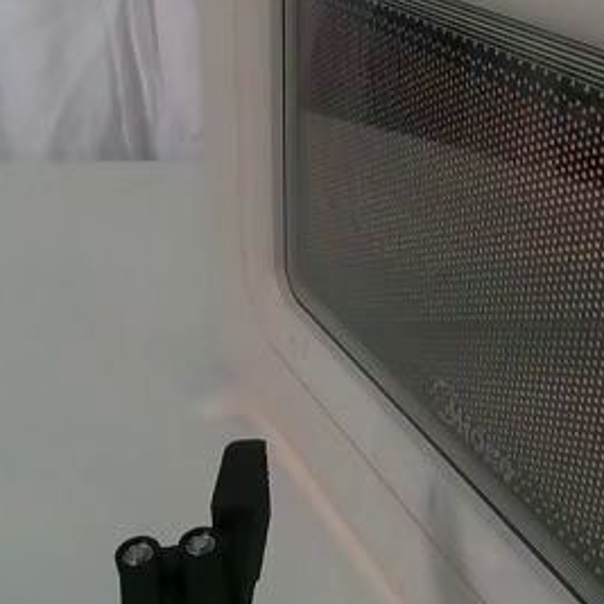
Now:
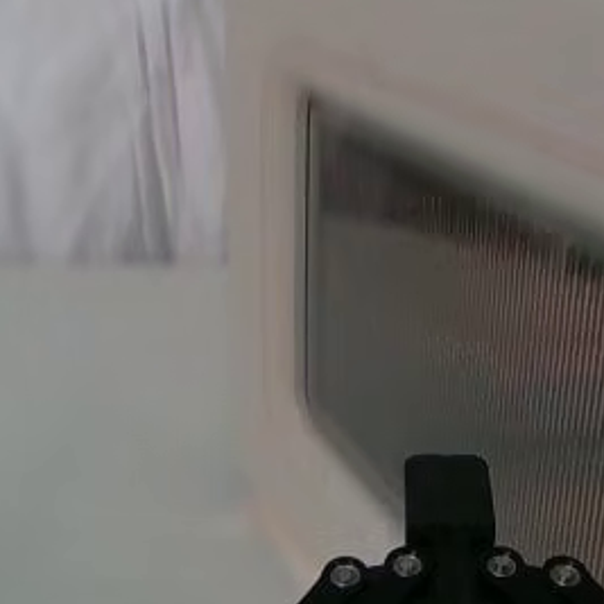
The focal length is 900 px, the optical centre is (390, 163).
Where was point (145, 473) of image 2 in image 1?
[120, 360]
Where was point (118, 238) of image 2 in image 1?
[97, 137]
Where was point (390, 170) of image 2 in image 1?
[363, 11]
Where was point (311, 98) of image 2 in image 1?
out of view
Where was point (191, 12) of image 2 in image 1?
out of view
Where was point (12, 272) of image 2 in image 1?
out of view
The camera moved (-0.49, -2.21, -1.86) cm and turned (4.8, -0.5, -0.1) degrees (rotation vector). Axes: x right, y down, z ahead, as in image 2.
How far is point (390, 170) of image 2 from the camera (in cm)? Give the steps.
Same point in image 1: (363, 11)
Lens distortion: small
Without the rotation = (363, 11) rotated by (-4.8, 0.5, 0.1) degrees = (371, 88)
Shift in y = 88 - 170 = -82 px
Pixels from centre = 88 - 163 = -75 px
Depth = (focal length · move down - pixels from centre · move ahead) / shift = (900 · (-2.21) - (-75) · (-1.86)) / (-82) = (-1989 - 139.5) / (-82) = -2128.5 / (-82) = 26.0 cm
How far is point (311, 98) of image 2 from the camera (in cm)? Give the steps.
Same point in image 1: out of view, so can't triangulate
Depth ≈ 29.1 cm
